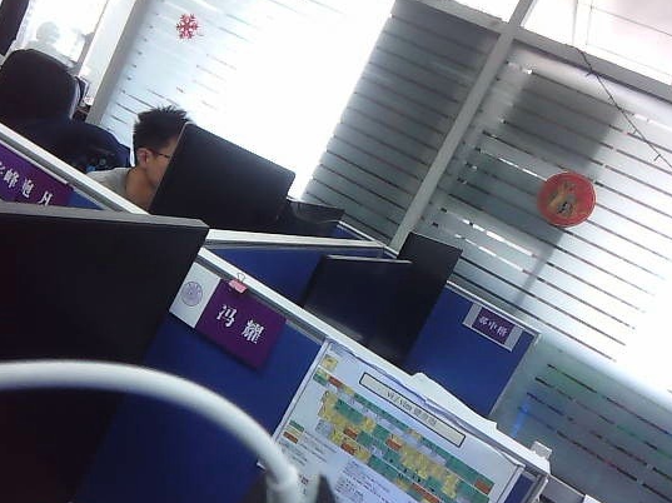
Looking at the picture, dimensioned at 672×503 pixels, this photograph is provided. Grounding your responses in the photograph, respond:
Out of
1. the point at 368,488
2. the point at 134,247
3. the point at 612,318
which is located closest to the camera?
the point at 134,247

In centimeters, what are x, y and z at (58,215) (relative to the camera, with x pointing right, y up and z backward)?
(-19.9, 2.6, -41.3)

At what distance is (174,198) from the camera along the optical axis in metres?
1.250

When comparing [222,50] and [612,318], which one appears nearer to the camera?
[612,318]

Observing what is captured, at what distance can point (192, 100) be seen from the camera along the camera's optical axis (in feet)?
7.328

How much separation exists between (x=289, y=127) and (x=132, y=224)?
1677 millimetres

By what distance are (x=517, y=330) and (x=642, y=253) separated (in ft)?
1.449

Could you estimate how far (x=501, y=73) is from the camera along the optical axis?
185.9cm

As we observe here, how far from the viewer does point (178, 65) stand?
2246mm

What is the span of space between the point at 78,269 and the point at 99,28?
3540 millimetres

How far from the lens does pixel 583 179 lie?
175.7 centimetres

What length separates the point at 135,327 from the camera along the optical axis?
570 millimetres

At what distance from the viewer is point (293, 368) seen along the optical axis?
77.9 centimetres

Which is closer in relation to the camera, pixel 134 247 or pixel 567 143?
pixel 134 247

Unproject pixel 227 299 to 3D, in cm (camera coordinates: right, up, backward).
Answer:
(-15.5, -6.9, -80.9)

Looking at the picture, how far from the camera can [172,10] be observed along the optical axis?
7.428 feet

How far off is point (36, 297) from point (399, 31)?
1.790 meters

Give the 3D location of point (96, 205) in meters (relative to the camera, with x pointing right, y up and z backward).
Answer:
(-0.350, 0.067, -0.845)

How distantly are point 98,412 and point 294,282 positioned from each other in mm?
767

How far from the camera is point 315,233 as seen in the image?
1757mm

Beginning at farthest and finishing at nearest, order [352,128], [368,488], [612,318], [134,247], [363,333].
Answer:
[352,128] > [612,318] > [363,333] > [368,488] > [134,247]

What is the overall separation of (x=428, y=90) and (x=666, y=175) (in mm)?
786

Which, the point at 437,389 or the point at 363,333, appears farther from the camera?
the point at 437,389
